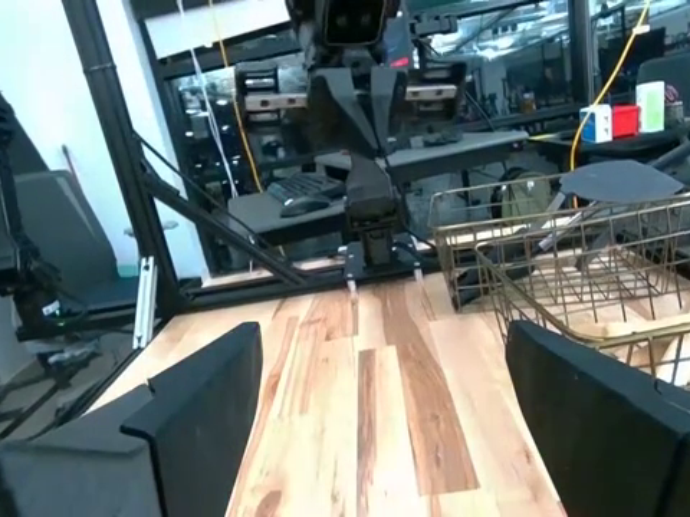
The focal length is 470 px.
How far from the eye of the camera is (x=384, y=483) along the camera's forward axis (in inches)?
13.37

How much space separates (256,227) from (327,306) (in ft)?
1.485

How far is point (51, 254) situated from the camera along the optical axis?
208.8cm

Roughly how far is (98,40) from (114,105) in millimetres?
90

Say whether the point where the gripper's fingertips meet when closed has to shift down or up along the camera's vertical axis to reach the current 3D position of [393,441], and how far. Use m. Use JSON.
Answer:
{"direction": "down", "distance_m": 0.132}

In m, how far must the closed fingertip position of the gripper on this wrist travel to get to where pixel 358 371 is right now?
0.402

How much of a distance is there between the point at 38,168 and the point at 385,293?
3.122m

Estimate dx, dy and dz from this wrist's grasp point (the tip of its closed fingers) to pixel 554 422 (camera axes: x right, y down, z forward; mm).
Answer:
(28, 12, -22)

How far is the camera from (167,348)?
0.654m

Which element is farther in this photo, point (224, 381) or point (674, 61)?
point (674, 61)

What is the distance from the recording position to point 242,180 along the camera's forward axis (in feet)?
12.773

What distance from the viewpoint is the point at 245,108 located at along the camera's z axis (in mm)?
359

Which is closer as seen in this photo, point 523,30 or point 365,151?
point 365,151

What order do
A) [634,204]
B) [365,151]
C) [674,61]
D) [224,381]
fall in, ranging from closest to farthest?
[224,381] → [365,151] → [634,204] → [674,61]

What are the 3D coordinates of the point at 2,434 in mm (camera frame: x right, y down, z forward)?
(-1588, 815, 2146)

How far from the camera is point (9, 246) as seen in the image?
75.1 centimetres

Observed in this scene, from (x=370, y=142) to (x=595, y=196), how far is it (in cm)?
33.1

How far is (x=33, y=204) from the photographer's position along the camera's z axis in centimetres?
206.9

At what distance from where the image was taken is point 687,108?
2.243m

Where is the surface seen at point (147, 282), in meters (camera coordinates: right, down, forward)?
(-0.309, 0.037, 0.729)

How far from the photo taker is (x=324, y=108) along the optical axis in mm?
346

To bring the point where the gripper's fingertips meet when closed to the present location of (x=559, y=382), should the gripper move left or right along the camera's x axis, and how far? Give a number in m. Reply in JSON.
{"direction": "right", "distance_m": 0.028}

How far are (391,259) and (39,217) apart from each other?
197.0 cm

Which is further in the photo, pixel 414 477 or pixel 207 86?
pixel 207 86

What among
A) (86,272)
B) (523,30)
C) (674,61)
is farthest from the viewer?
(523,30)

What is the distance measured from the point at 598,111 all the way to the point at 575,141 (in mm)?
159

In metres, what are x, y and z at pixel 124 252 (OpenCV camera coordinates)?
(-1.207, -0.035, 2.549)
